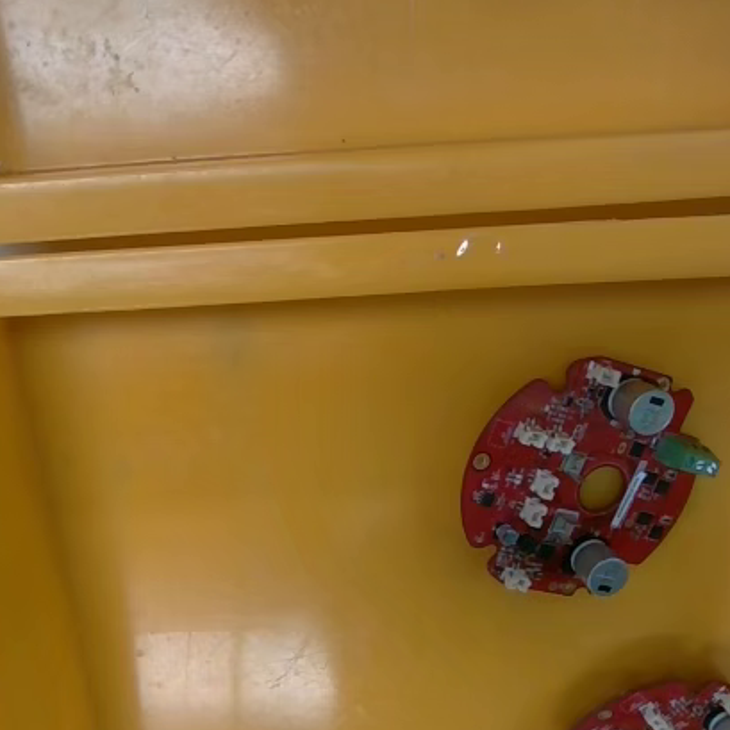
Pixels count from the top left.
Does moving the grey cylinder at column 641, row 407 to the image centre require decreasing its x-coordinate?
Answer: yes
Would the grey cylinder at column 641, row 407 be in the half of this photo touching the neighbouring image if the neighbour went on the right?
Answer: yes
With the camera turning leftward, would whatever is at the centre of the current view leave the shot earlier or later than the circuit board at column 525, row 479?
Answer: later
